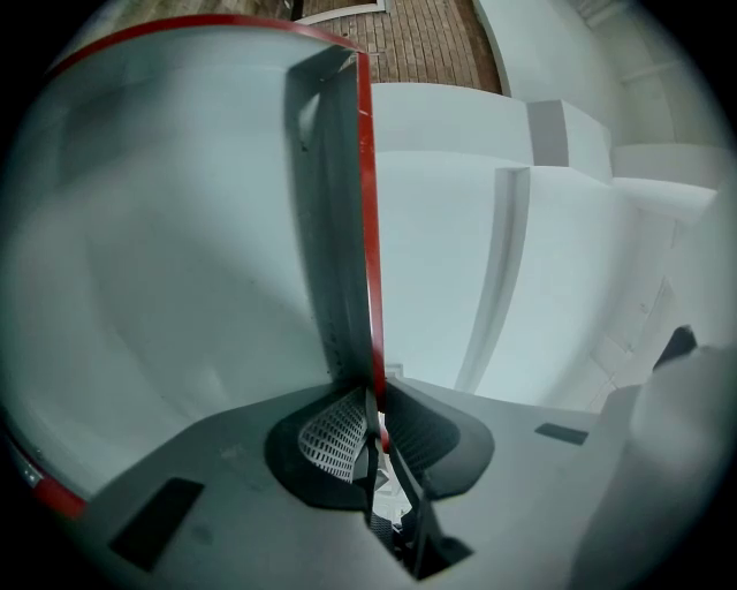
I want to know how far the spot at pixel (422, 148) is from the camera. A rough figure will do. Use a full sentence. From the lens, the spot at pixel (422, 148) is about 68 centimetres away.
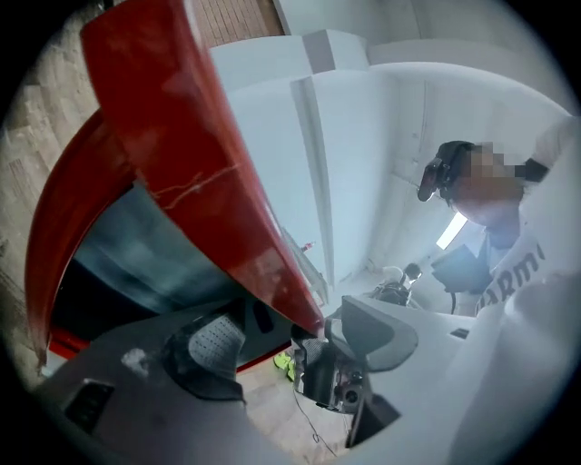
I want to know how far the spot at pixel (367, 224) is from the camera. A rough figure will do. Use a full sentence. From the lens, the spot at pixel (367, 224) is about 277 centimetres away.
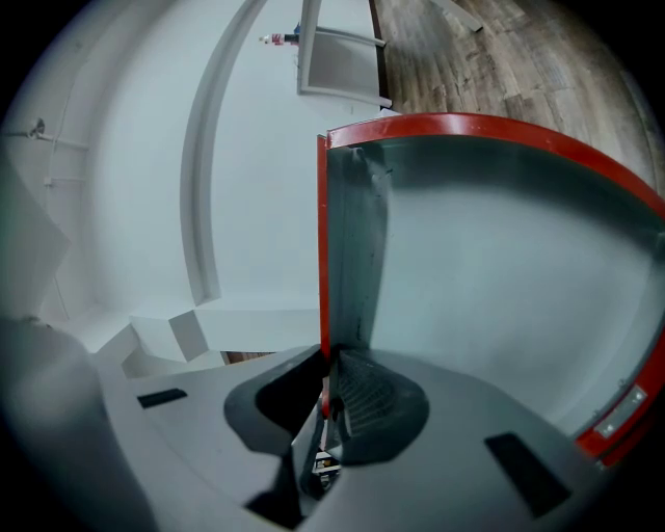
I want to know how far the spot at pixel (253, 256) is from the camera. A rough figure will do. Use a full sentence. From the lens, the spot at pixel (253, 256) is about 105 centimetres away.
